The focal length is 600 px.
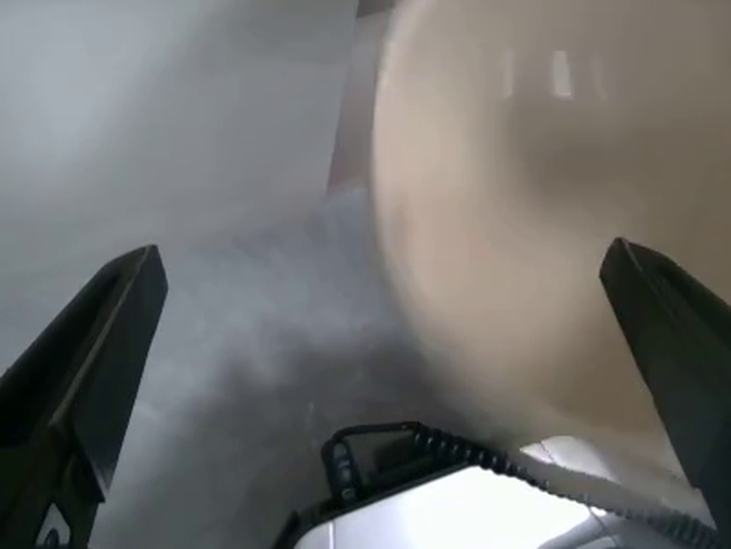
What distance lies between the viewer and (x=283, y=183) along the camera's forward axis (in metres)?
0.516

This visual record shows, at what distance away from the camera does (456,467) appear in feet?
1.514

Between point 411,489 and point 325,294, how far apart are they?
0.297 meters

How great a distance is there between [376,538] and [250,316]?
316 millimetres

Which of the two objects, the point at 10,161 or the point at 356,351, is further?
the point at 356,351

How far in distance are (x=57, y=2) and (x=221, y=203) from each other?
30.7 cm

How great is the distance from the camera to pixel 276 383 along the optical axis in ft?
2.256

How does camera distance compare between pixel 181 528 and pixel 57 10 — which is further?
pixel 181 528

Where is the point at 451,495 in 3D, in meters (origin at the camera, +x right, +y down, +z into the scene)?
(0.066, 0.170, 0.458)

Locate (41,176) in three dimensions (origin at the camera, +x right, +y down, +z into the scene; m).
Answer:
(-0.192, -0.058, 0.347)

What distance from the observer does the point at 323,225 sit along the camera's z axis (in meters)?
0.710

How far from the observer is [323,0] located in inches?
10.60

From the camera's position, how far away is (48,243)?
47.1 centimetres

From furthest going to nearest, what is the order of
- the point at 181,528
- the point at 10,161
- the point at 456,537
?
1. the point at 181,528
2. the point at 456,537
3. the point at 10,161

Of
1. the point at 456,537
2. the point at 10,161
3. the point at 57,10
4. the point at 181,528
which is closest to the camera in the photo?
the point at 57,10

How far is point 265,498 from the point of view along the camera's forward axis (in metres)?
0.676

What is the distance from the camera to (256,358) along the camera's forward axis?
0.686 m

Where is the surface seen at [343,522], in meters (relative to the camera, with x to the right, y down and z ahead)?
(-0.017, 0.186, 0.442)

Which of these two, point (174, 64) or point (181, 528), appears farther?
point (181, 528)

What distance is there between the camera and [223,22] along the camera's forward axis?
0.261 meters

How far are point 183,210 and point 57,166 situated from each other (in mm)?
162

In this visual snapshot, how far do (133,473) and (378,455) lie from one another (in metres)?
0.327

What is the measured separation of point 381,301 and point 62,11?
533 mm
